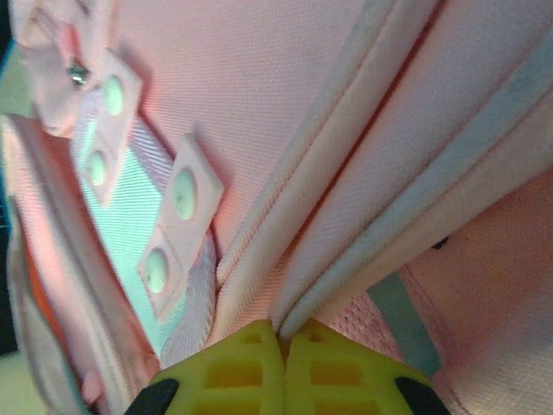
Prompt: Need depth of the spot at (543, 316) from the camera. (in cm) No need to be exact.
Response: 7 centimetres

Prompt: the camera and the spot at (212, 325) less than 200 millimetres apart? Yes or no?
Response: yes

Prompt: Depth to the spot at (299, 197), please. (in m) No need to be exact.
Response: 0.08 metres

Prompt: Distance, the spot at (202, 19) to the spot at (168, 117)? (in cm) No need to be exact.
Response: 4 centimetres

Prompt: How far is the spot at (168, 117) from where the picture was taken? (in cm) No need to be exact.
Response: 13 centimetres

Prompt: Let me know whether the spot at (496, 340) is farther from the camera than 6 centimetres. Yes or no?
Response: yes

